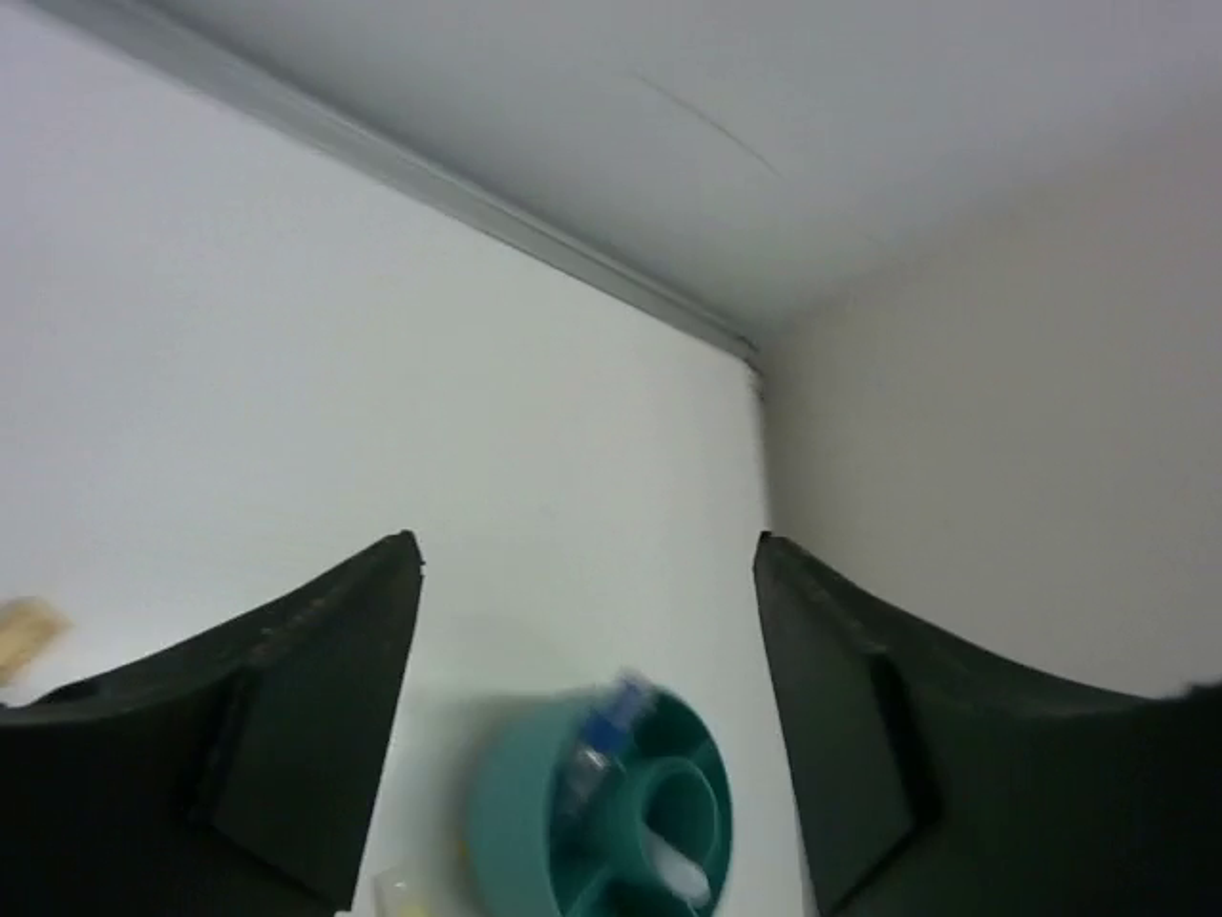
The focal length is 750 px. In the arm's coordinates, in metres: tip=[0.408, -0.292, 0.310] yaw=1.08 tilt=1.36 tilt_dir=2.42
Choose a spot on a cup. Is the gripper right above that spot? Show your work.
Cup: pixel (516, 824)
Where the gripper would land: (136, 676)
Gap right in the picture ≈ 0.178 m
Gap up in the picture ≈ -0.069 m
Picture right, in the arm's axes = (cos(yaw), sin(yaw)) = (cos(1.08), sin(1.08)) = (0.471, 0.882)
Picture up, in the arm's axes = (-sin(yaw), cos(yaw)) = (-0.882, 0.471)
Move = gap right * picture right + gap up * picture up = 0.178 * (0.471, 0.882) + (-0.069) * (-0.882, 0.471) = (0.145, 0.124) m
Goal = tip + move = (0.408, -0.292) + (0.145, 0.124) = (0.553, -0.168) m
Length of the move = sqrt(0.145^2 + 0.124^2) = 0.191 m
Lined up (within 0.02 m)? 0.191 >= 0.02, so no
